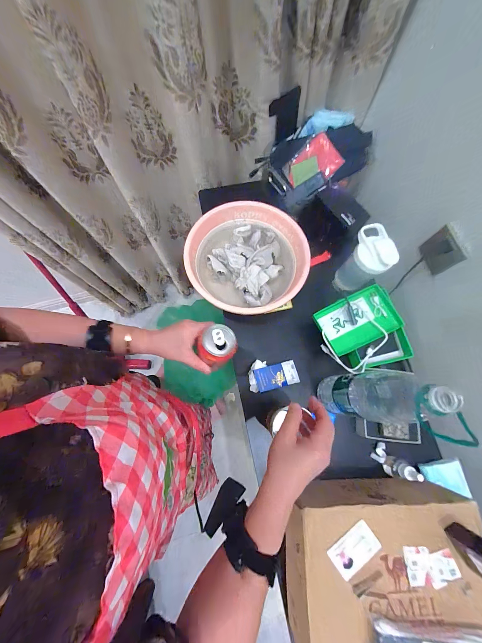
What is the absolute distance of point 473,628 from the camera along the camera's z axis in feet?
1.119

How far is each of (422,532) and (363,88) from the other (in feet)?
3.023

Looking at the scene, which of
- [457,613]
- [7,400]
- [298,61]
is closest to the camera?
[7,400]

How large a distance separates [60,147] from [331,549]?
3.091ft

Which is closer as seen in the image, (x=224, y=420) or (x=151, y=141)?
(x=151, y=141)

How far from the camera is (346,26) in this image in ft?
1.371

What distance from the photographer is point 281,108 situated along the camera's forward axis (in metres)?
0.531

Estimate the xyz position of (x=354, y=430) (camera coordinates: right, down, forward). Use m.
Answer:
(0.257, 0.257, 0.550)

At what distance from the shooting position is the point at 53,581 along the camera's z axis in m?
0.134

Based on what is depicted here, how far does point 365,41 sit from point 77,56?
468 mm

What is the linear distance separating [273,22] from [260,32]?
0.090 feet

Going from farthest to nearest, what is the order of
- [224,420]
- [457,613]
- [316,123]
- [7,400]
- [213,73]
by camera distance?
[224,420]
[316,123]
[213,73]
[457,613]
[7,400]

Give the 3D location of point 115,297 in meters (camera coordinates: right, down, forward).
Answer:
(-0.555, -0.096, 0.990)

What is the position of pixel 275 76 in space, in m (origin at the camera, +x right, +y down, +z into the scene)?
(0.059, -0.457, 0.463)

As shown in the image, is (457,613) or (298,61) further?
(298,61)

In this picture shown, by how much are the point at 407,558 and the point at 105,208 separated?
3.298ft

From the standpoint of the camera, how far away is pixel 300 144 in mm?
581

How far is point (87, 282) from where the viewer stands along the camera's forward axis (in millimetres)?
825

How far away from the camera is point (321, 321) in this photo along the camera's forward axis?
562 millimetres

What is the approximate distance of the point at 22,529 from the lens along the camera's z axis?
13.0 centimetres

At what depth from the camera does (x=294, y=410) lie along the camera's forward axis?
1.059ft

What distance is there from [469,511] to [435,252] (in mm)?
455
